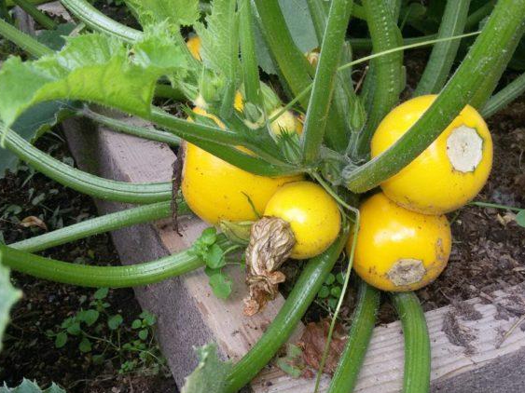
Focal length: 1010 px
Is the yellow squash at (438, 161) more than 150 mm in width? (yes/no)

no

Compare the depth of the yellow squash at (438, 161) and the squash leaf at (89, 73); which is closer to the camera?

squash leaf

